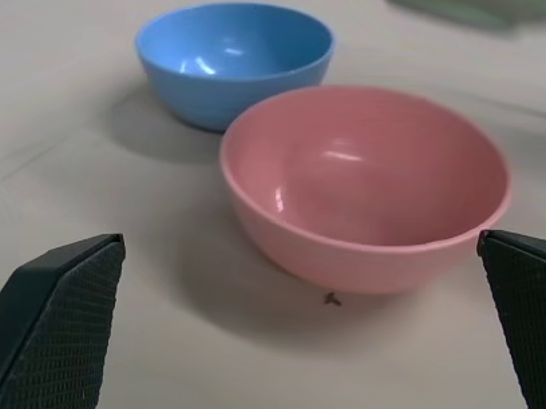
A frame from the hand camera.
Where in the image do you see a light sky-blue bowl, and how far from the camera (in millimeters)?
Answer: (232, 52), 422 millimeters
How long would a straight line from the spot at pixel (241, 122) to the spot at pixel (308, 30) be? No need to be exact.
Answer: About 141 millimeters, straight-line.
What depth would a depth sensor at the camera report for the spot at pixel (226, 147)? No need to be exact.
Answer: 258 millimeters from the camera.
